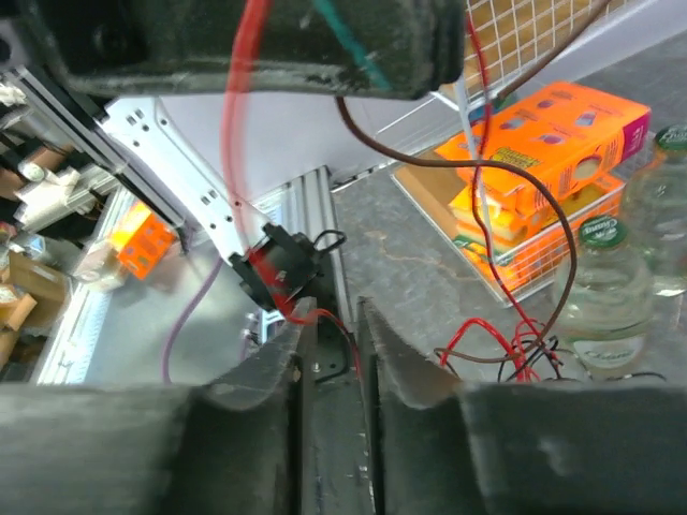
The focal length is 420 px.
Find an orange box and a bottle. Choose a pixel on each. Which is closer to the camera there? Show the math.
Orange box: pixel (142, 238), depth ≈ 76.0 cm
Bottle: pixel (604, 317), depth ≈ 29.2 cm
Depths: 29.2 < 76.0
Answer: bottle
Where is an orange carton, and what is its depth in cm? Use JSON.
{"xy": [569, 133], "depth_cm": 35.9}
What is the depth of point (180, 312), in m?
0.674
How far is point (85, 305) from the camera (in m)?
0.805
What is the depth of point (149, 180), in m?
0.734
